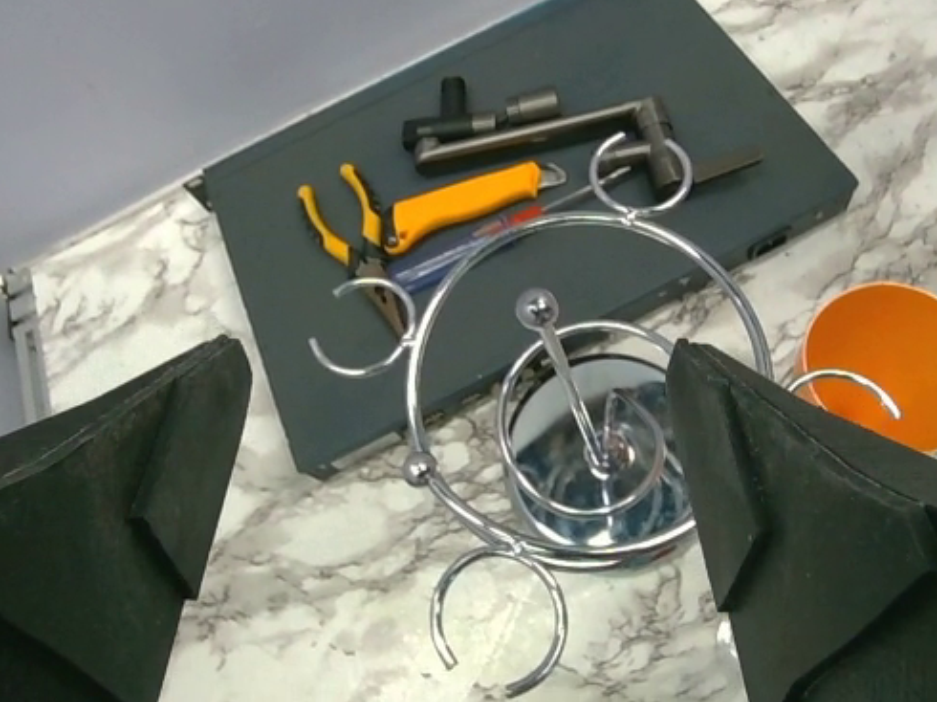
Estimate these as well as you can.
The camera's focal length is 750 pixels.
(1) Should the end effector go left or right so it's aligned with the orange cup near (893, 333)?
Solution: right
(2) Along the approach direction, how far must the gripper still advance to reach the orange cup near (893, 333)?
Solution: 14.2 cm
